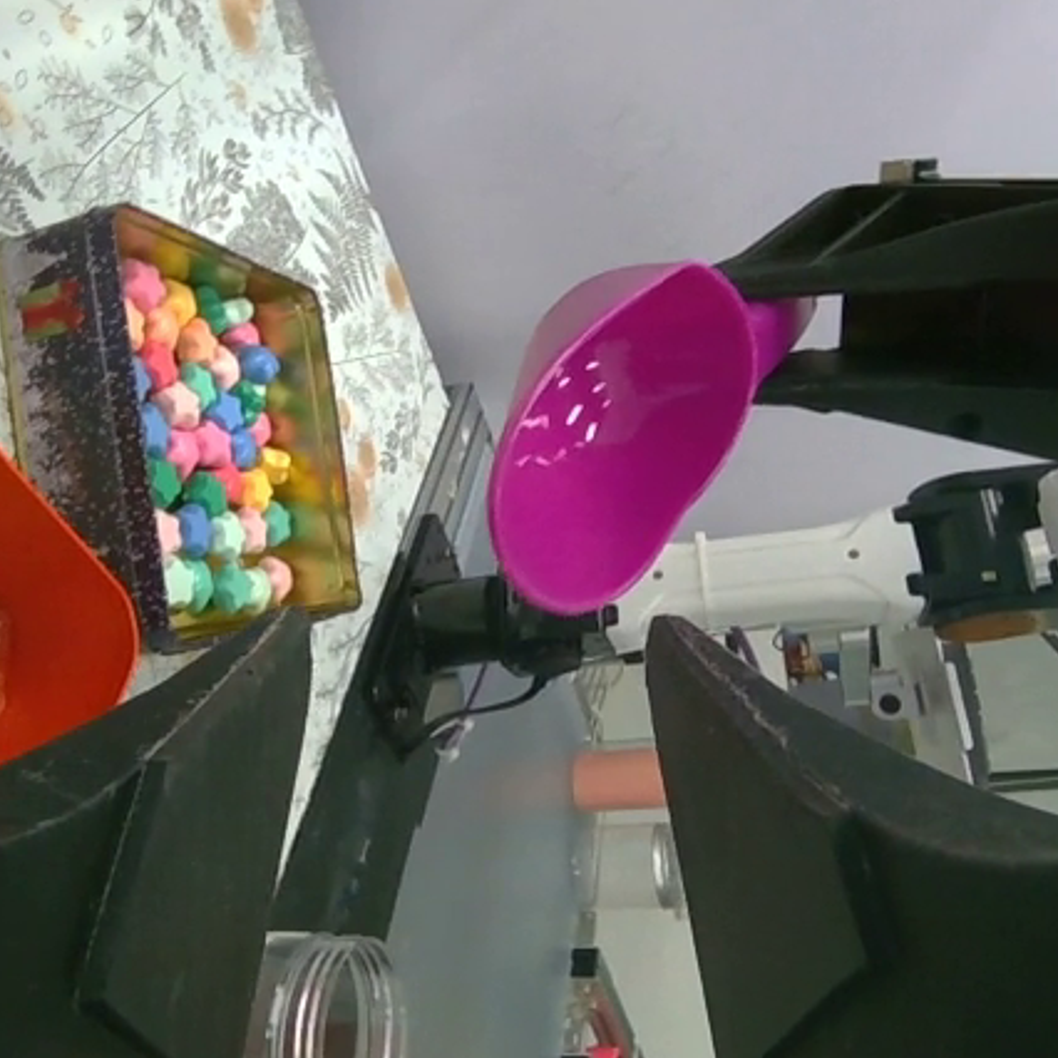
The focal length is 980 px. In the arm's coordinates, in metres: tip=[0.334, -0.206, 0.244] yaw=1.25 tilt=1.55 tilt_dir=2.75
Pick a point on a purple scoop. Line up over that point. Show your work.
Purple scoop: at (644, 366)
Where the gripper would land: left of the image
Gap right in the image ~ 0.060 m
Gap up in the image ~ 0.102 m
Image right, in the arm's axes = (cos(yaw), sin(yaw)) = (cos(1.25), sin(1.25)) = (0.315, 0.949)
Image up, in the arm's axes = (-sin(yaw), cos(yaw)) = (-0.949, 0.315)
Move = gap right * image right + gap up * image up = 0.060 * (0.315, 0.949) + 0.102 * (-0.949, 0.315) = (-0.078, 0.089) m
Goal = tip + move = (0.334, -0.206) + (-0.078, 0.089) = (0.256, -0.117) m
Length of the move = sqrt((-0.078)**2 + 0.089**2) = 0.118 m
Lined up to begin with (within 0.02 m)? 0.118 >= 0.02, so no
